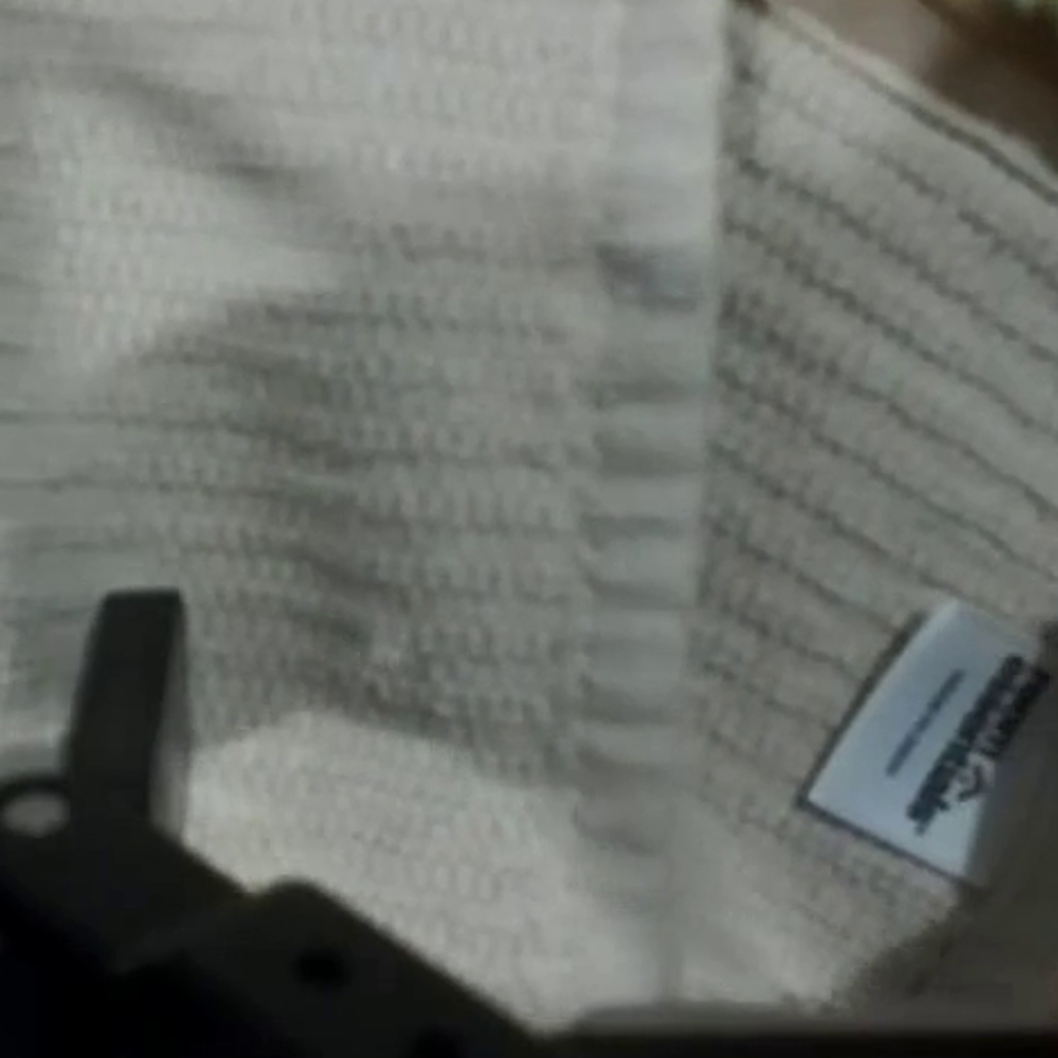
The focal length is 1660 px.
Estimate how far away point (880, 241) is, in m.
0.16
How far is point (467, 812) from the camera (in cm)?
16.8
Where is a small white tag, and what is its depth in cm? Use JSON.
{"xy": [952, 746], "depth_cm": 17.0}
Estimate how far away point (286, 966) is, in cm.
9.2
